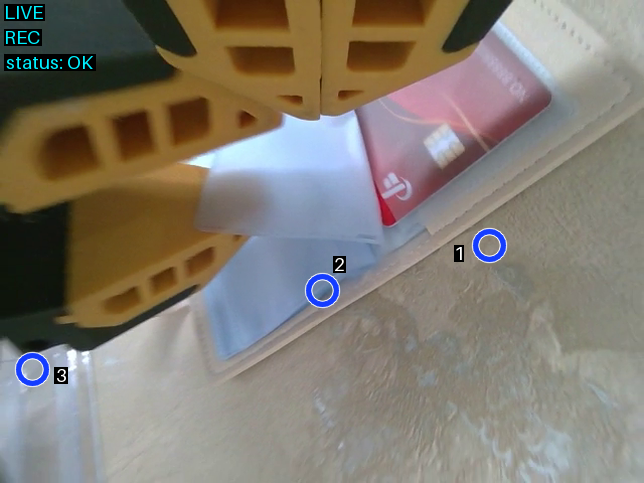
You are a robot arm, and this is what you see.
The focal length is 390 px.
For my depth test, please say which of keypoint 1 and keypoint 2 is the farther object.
keypoint 2
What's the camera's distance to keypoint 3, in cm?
27.4
